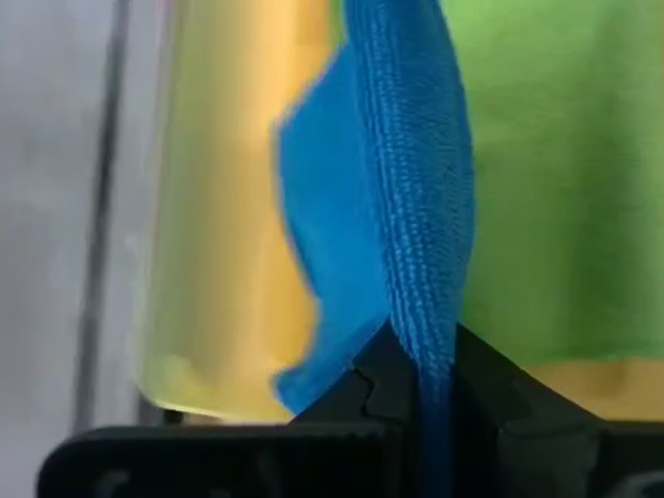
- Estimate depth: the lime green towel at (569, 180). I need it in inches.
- roughly 6.6 inches
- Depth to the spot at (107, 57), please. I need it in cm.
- roughly 164.9 centimetres
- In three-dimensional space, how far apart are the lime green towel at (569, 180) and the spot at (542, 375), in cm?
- roughly 7.8 centimetres
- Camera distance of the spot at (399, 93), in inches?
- roughly 3.7 inches
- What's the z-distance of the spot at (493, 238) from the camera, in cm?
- roughly 17.1 centimetres
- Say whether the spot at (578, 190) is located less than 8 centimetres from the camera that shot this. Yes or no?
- no
